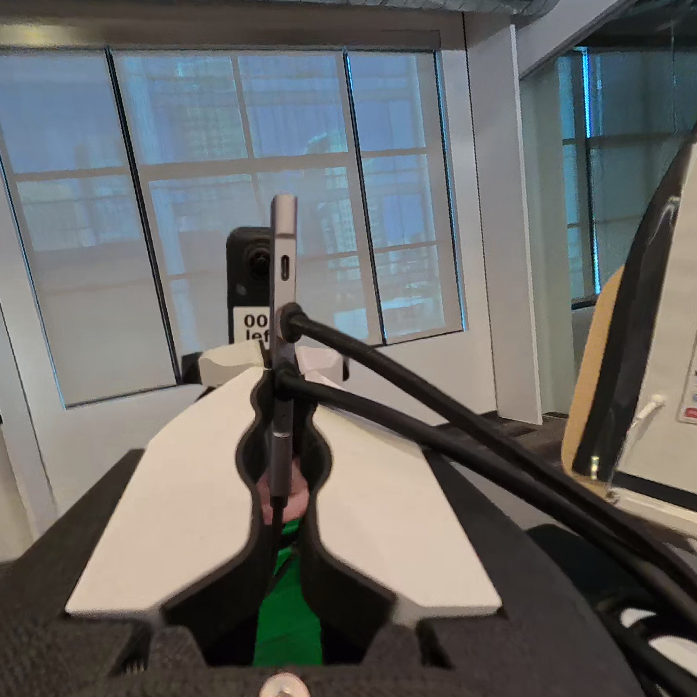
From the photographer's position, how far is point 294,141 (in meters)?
3.13

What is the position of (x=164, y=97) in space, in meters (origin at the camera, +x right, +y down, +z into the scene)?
(-1.171, -1.528, 2.772)

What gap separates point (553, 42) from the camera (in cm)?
311.6

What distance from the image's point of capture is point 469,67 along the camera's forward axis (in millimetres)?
3557

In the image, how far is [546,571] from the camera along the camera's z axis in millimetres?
70

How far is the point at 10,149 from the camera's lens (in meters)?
2.40

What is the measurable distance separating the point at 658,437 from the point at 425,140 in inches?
139.08

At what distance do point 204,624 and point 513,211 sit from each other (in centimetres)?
362.9

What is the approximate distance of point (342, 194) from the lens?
129.27 inches

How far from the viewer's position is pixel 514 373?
3.54 meters

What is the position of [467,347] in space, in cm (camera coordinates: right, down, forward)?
(89.2, 2.9, 363.8)

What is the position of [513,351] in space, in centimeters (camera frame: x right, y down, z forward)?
(120.1, 6.3, 353.4)

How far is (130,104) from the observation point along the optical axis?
2.69m

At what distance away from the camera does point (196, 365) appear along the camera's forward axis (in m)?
0.20
